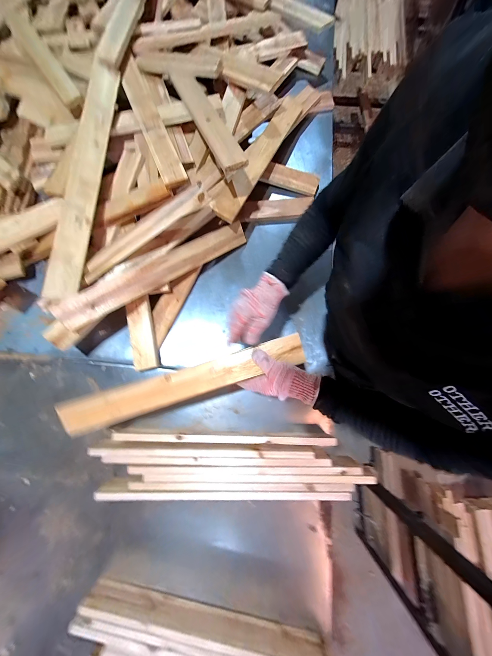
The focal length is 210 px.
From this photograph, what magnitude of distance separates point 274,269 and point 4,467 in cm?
80.7

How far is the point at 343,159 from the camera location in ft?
5.06

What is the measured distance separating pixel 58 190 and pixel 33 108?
0.35 m

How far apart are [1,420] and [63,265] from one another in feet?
1.43

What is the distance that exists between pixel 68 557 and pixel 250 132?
120.0 centimetres

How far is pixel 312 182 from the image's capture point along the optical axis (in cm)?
63.8

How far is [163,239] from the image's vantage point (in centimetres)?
53.0

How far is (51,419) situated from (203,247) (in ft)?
1.92

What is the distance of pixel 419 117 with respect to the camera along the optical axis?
16.6cm

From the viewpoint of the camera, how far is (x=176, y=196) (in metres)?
0.53

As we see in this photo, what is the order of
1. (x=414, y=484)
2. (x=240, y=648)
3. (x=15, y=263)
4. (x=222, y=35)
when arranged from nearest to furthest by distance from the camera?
1. (x=240, y=648)
2. (x=15, y=263)
3. (x=222, y=35)
4. (x=414, y=484)

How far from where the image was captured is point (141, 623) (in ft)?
1.36

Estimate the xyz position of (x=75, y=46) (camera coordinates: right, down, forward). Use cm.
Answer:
(-53.6, -88.5, 65.7)

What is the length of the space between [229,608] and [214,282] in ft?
2.50

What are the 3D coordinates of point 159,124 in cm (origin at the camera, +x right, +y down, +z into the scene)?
(-22.7, -53.3, 54.7)

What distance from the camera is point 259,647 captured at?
0.41m

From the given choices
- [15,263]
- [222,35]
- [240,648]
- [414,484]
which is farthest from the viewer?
[414,484]

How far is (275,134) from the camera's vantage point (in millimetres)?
612

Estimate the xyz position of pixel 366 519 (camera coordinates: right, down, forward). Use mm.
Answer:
(582, 924, 1011)

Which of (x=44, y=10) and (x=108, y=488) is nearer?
(x=108, y=488)

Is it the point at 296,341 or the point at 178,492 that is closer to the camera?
the point at 296,341

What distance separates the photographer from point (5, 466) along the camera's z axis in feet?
1.70

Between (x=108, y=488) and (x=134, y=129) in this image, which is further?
(x=134, y=129)
